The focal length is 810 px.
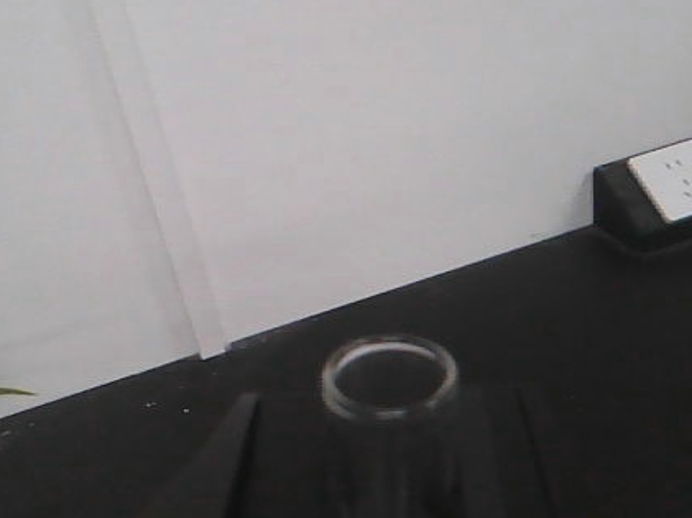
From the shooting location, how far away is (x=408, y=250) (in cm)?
83.2

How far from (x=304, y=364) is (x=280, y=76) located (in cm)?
26.2

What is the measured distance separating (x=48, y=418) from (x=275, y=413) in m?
0.703

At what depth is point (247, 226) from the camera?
2.512 ft

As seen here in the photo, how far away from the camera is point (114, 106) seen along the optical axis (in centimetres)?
68.4

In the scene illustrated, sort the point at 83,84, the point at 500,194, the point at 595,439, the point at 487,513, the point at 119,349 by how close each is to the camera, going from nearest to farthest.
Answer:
the point at 487,513 → the point at 595,439 → the point at 83,84 → the point at 119,349 → the point at 500,194

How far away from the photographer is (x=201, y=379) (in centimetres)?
76.4

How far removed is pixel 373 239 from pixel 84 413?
314 millimetres

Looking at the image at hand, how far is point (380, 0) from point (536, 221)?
298mm

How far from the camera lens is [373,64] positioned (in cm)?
73.8

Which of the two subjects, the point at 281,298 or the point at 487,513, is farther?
the point at 281,298

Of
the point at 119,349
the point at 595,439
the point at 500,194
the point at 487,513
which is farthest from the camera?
the point at 500,194

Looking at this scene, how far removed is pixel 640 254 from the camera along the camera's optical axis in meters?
0.816

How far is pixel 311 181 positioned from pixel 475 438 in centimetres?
67.2

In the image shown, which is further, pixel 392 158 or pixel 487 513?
pixel 392 158

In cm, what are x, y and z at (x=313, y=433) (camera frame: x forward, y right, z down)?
(10.9, -0.4, 2.3)

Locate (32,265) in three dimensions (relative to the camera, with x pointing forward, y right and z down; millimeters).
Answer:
(719, -270, 5)

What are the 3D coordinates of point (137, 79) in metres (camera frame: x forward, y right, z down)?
(0.679, -0.171, -0.148)

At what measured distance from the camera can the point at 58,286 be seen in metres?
0.735

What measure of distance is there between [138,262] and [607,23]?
506 mm

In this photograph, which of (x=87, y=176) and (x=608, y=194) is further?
(x=608, y=194)

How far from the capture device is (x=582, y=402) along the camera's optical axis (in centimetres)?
63.8

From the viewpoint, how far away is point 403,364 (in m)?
0.099
